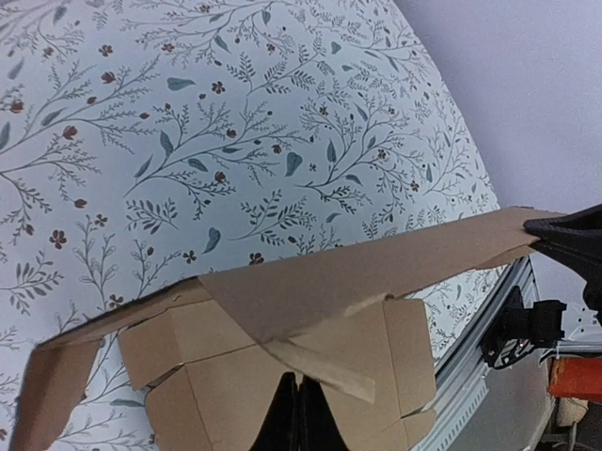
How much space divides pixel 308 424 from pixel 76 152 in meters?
0.309

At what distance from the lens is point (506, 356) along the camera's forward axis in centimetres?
52.4

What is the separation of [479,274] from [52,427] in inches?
25.65

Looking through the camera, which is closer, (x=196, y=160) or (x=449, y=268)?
(x=449, y=268)

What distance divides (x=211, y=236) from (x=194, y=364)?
0.125 meters

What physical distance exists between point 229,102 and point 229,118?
0.069 ft

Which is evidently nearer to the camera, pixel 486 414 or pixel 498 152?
pixel 486 414

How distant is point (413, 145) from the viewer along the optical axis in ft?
1.597

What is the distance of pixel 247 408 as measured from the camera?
0.927ft

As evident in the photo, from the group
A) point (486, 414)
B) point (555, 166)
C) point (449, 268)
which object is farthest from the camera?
point (555, 166)

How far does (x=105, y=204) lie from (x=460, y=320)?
1.735ft

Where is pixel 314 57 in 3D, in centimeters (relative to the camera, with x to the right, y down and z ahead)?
(2.4, -23.5, 42.1)

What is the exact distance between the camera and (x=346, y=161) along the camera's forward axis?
41.0 cm

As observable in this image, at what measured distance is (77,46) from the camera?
0.868ft

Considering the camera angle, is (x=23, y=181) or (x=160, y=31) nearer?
(x=23, y=181)

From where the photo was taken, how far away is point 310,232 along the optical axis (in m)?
0.363

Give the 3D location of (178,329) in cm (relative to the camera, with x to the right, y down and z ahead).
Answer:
(-10.9, 9.9, 26.6)

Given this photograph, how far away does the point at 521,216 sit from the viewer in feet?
0.597

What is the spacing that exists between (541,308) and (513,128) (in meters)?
0.379

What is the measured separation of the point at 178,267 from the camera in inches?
11.28

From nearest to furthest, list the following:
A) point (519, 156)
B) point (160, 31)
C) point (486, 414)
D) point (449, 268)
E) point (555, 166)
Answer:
point (449, 268)
point (160, 31)
point (486, 414)
point (555, 166)
point (519, 156)

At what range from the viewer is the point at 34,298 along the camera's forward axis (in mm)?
214

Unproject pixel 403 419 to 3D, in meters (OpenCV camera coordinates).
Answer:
(0.142, 0.269, 0.361)
